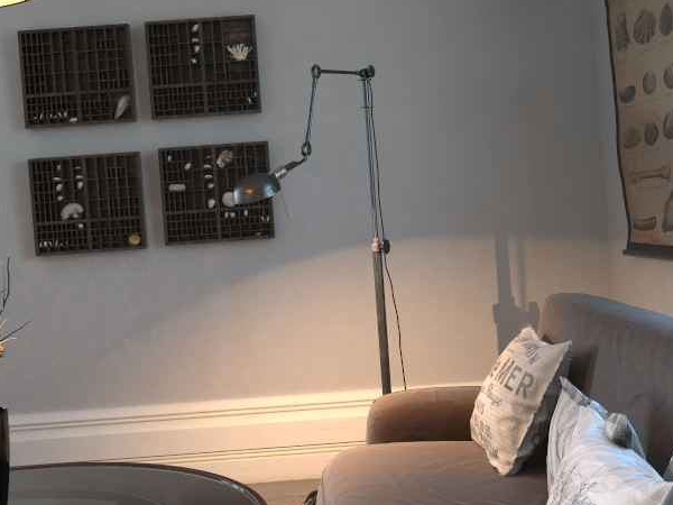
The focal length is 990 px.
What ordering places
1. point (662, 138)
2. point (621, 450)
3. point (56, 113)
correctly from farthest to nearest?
1. point (56, 113)
2. point (662, 138)
3. point (621, 450)

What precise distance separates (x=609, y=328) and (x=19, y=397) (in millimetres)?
2716

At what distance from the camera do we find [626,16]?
3.75 meters

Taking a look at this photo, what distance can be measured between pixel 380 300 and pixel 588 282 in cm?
125

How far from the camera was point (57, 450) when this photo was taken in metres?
4.23

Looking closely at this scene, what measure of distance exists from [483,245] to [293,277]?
83cm

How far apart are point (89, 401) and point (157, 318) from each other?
18.1 inches

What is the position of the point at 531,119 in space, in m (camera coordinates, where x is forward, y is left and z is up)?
(4.30, -0.84, 0.57)

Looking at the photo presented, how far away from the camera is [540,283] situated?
4.34 meters

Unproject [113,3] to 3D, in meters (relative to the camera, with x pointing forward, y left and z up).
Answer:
(4.20, 0.96, 1.07)

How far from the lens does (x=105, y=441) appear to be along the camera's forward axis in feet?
13.9

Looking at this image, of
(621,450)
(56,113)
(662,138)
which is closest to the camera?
(621,450)

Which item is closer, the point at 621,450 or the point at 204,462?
the point at 621,450

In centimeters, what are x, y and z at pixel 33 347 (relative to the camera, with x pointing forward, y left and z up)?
(425, 130, -41)

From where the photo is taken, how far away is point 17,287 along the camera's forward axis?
4.23m

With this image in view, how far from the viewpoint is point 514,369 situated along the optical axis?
8.83ft

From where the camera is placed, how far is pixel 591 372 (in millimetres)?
2551

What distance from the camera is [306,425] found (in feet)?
14.0

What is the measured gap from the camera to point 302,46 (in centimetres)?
425

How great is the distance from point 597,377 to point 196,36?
244cm

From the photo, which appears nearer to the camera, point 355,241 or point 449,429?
point 449,429

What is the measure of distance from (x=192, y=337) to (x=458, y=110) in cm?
150

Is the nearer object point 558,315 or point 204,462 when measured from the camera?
point 558,315
